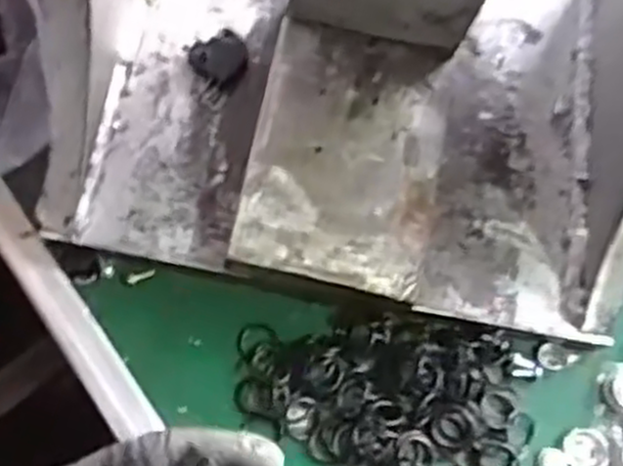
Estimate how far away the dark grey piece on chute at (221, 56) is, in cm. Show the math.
Edges: (198, 75), (238, 36)
Actual span ≈ 2.7 cm
Span in pixels = √((238 − 198)² + (75 − 36)²) = 56 px
Focal length ≈ 770 px
Distance from the camera = focal length × actual span ÷ span in pixels = 770 × 2.7 ÷ 56 = 37.1 cm
